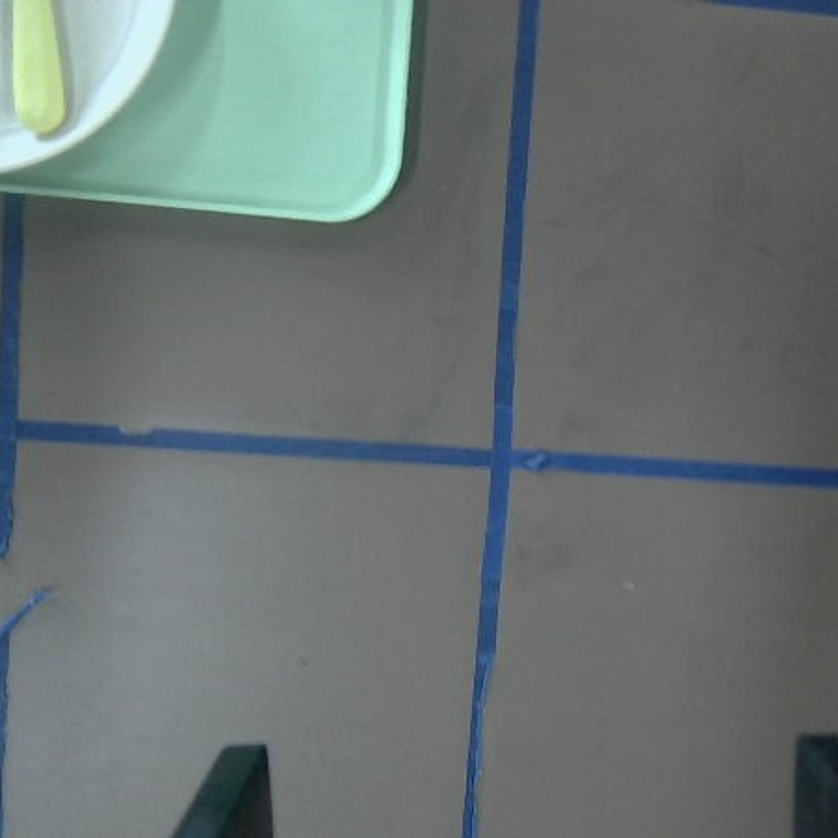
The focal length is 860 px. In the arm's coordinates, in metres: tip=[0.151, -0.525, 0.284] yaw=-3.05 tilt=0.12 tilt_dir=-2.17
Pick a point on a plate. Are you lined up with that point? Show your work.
Plate: at (110, 38)
Spot straight below the gripper: (449, 557)
Offset right in the picture ~ -0.156 m
Offset up in the picture ~ 0.255 m
Picture right, in the arm's axes = (cos(yaw), sin(yaw)) = (cos(-3.05), sin(-3.05)) = (-0.996, -0.091)
Picture up, in the arm's axes = (-sin(yaw), cos(yaw)) = (0.091, -0.996)
Move = offset right * picture right + offset up * picture up = -0.156 * (-0.996, -0.091) + 0.255 * (0.091, -0.996) = (0.179, -0.240) m
Target = tip + move = (0.151, -0.525) + (0.179, -0.240) = (0.330, -0.765) m
Distance to move = sqrt(0.179**2 + (-0.240)**2) = 0.299 m
Lined up (within 0.02 m)? 0.299 >= 0.02, so no
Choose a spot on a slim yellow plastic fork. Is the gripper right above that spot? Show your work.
Slim yellow plastic fork: at (39, 93)
Spot straight below the gripper: (449, 557)
Offset right in the picture ~ -0.186 m
Offset up in the picture ~ 0.226 m
Picture right, in the arm's axes = (cos(yaw), sin(yaw)) = (cos(-3.05), sin(-3.05)) = (-0.996, -0.091)
Picture up, in the arm's axes = (-sin(yaw), cos(yaw)) = (0.091, -0.996)
Move = offset right * picture right + offset up * picture up = -0.186 * (-0.996, -0.091) + 0.226 * (0.091, -0.996) = (0.206, -0.208) m
Target = tip + move = (0.151, -0.525) + (0.206, -0.208) = (0.357, -0.733) m
Distance to move = sqrt(0.206**2 + (-0.208)**2) = 0.293 m
Lined up (within 0.02 m)? 0.293 >= 0.02, so no
